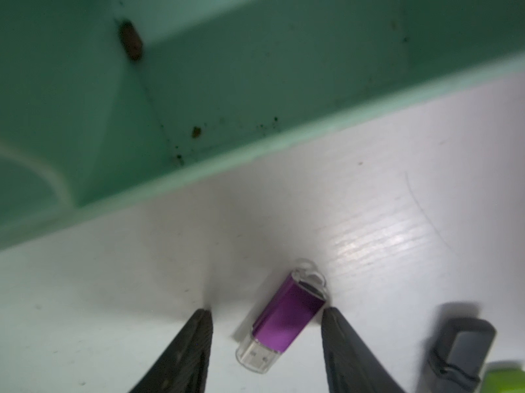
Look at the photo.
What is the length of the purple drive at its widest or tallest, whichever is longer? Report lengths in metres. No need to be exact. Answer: That's around 0.05 metres.
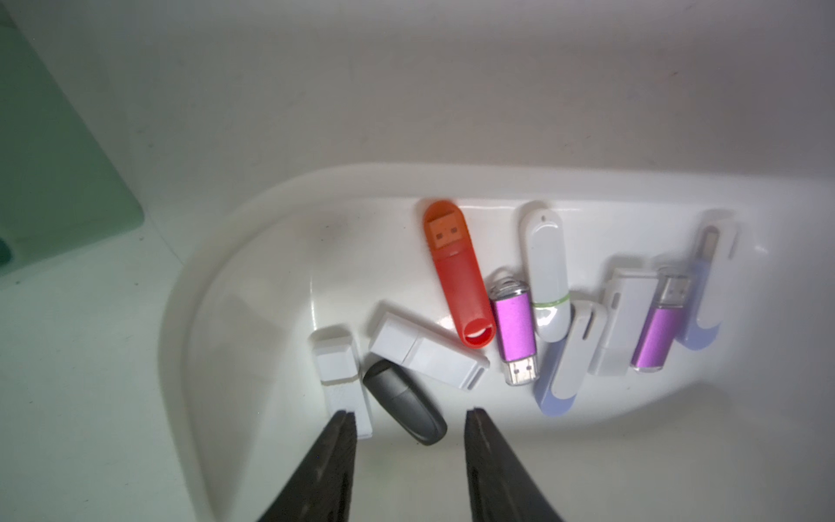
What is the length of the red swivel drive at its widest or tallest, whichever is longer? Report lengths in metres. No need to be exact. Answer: That's around 0.07 metres.
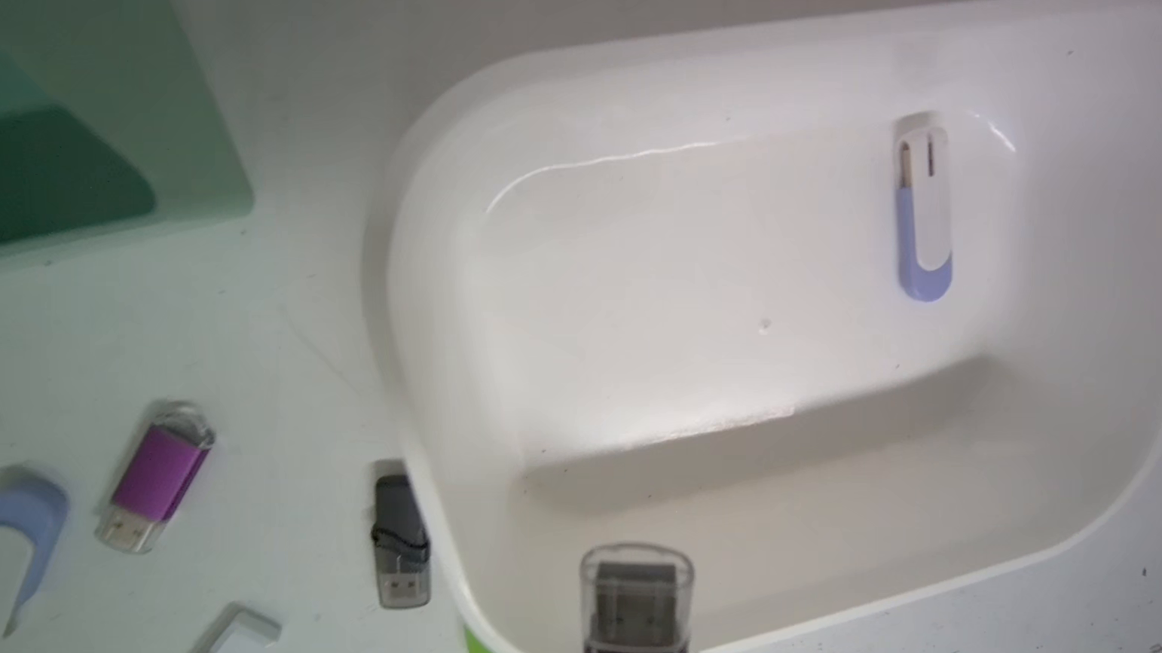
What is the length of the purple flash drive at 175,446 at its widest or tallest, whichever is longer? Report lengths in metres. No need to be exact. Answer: That's around 0.06 metres.
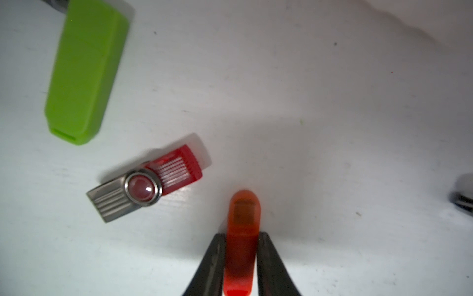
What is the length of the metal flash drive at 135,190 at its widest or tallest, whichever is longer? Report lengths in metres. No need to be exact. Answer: That's around 0.05 metres.
